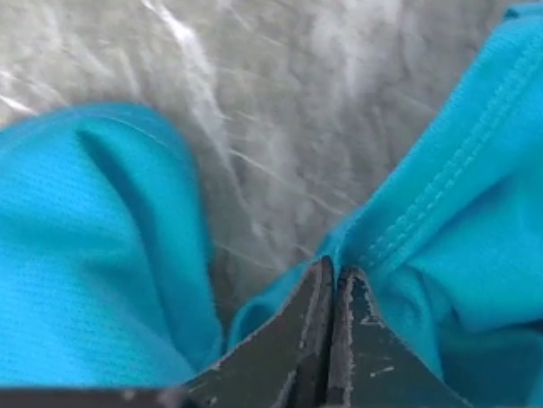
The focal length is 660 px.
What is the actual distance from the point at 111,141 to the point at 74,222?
0.072ft

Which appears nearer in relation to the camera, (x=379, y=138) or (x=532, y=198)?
(x=532, y=198)

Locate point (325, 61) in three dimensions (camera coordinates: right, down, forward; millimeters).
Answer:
(15, -39, 179)

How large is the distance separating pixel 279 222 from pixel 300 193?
10mm

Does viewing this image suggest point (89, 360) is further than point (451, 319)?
No

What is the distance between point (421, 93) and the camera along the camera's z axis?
176 millimetres

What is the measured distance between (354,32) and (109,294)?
0.091 m

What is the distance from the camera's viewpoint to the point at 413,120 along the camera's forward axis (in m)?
0.178

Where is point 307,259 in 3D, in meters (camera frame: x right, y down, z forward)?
(0.011, 0.016, 0.189)

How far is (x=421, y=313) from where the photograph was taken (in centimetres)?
15.7

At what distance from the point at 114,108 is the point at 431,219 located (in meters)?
0.089

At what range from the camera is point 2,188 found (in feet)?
0.542

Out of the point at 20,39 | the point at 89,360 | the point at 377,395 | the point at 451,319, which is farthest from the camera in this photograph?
the point at 20,39

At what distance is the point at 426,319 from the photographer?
0.519ft

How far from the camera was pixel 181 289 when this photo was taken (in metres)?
0.174

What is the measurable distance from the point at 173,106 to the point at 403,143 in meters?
0.064

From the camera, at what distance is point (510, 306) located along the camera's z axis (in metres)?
0.159

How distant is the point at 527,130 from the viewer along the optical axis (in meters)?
0.144

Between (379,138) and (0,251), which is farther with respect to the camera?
(379,138)

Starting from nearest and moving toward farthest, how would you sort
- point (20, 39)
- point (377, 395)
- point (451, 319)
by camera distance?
point (377, 395), point (451, 319), point (20, 39)

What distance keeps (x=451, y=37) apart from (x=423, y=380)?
11.7 centimetres

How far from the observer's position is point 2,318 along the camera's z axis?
0.152 meters

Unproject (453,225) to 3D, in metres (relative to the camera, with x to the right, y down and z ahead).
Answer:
(0.045, 0.005, 0.158)
